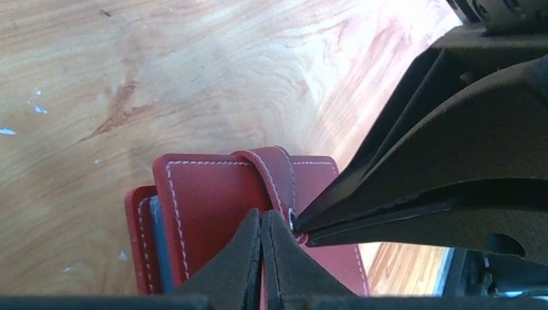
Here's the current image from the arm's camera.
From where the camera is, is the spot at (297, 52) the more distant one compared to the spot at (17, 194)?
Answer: yes
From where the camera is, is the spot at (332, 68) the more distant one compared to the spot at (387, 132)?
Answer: yes
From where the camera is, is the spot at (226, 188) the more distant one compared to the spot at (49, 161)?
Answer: yes
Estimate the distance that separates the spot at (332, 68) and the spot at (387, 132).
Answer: 115 mm
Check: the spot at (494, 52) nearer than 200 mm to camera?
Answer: yes
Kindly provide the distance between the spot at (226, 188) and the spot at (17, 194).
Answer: 61 mm
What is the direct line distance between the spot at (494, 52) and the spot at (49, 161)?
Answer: 109 mm
